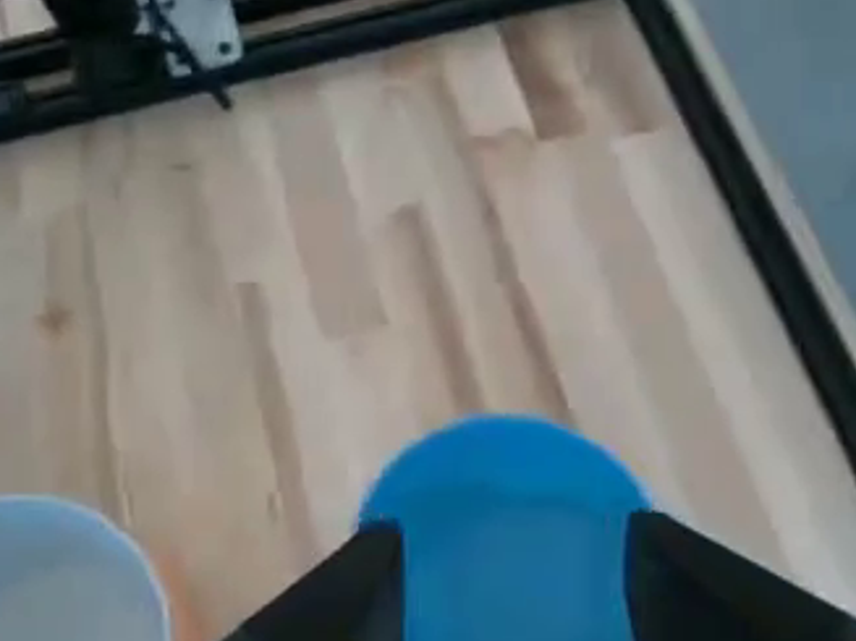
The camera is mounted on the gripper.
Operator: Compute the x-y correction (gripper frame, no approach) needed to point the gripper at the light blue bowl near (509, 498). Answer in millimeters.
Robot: 27 millimeters right, then 149 millimeters down
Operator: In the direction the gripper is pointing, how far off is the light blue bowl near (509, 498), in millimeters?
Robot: 326 millimeters
